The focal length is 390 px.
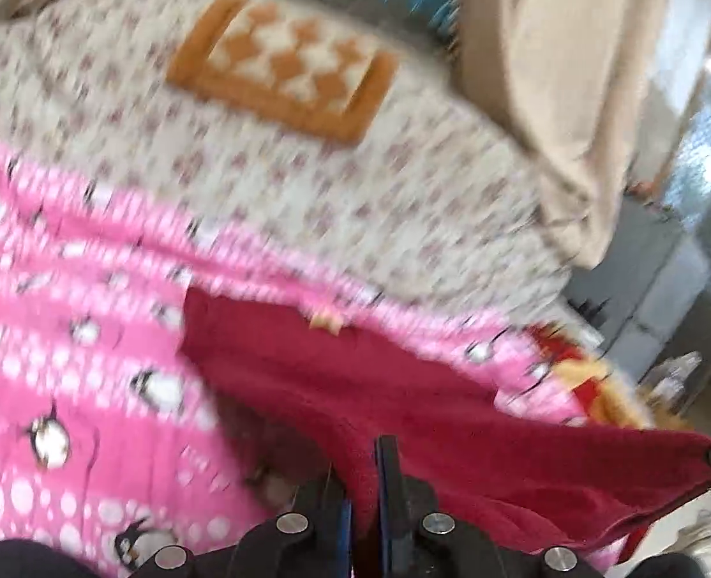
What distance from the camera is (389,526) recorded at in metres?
0.07

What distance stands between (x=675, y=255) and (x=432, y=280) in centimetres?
94.4

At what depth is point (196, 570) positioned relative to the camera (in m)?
0.06

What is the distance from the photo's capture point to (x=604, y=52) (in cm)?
90.0

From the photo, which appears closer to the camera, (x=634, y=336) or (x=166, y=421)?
(x=166, y=421)

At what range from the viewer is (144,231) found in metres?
0.54

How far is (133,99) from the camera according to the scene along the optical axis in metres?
0.56

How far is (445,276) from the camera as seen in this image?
2.656 feet

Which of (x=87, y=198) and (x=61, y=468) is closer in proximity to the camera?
(x=61, y=468)

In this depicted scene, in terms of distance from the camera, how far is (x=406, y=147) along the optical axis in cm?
76.7

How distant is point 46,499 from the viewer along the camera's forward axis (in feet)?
0.55

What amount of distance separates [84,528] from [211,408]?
15.4 centimetres

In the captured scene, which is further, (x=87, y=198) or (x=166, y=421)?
(x=87, y=198)

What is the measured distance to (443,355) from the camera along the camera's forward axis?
0.68 m

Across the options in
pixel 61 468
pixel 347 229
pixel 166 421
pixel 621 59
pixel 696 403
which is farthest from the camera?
pixel 696 403

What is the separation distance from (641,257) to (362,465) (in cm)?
136.1

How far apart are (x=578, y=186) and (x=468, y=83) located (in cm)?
41.3

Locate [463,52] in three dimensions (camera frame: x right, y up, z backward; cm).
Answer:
(29.2, 68.2, -93.7)

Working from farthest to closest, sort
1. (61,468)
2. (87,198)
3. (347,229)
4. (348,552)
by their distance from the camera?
(347,229) → (87,198) → (61,468) → (348,552)

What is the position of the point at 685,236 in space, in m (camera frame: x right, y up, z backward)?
(1.086, 0.224, -0.961)

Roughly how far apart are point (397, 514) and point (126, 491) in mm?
226

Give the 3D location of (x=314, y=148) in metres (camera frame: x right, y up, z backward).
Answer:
(-0.077, 0.265, -0.702)

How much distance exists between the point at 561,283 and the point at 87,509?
1.15m
